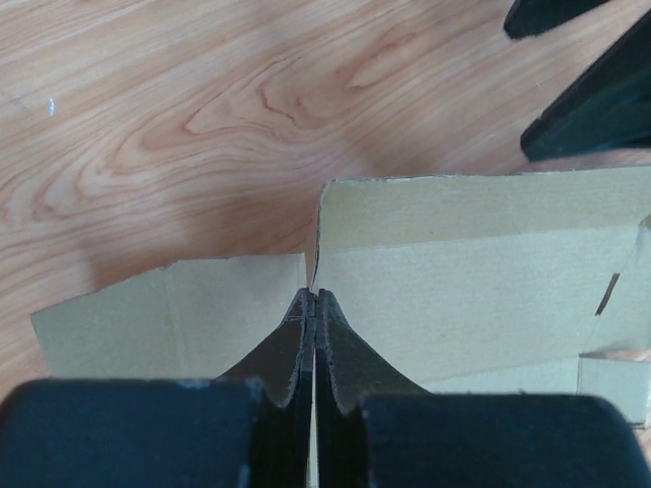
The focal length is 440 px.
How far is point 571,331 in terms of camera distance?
253 mm

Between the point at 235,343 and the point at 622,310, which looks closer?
the point at 235,343

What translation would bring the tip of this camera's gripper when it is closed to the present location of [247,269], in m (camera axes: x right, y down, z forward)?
(-0.035, -0.006, 0.067)

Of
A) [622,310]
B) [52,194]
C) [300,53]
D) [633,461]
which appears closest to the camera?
[633,461]

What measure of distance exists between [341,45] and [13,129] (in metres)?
0.156

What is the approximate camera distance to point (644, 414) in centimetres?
28.7

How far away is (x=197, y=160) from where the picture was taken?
0.685ft

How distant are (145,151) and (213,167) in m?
0.031

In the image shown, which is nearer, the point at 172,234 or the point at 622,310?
the point at 172,234

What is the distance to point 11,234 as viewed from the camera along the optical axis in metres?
0.191

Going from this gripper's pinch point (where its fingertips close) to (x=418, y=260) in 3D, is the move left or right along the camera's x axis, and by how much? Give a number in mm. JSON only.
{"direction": "right", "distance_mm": 47}

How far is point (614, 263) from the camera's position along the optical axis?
241 millimetres

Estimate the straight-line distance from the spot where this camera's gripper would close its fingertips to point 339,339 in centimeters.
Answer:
5.0

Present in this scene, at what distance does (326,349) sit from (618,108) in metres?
0.110

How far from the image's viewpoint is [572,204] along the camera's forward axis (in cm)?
21.7

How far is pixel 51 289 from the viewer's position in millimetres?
197

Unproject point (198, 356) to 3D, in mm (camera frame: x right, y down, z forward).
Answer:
(-62, 55, 212)

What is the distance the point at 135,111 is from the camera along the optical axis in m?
0.200

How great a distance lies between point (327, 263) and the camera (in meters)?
0.190

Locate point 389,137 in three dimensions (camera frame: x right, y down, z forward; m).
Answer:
(0.033, -0.056, 0.233)

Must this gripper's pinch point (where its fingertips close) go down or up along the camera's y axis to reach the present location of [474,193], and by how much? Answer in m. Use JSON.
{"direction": "up", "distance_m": 0.041}

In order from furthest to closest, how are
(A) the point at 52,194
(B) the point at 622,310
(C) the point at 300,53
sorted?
(B) the point at 622,310 → (C) the point at 300,53 → (A) the point at 52,194

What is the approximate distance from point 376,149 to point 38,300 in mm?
178

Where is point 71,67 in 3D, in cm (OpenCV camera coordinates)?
(-11.2, -7.8, 19.2)

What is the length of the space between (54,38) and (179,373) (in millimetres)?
162

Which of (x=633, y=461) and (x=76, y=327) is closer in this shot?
(x=633, y=461)

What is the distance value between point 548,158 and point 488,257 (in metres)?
0.073
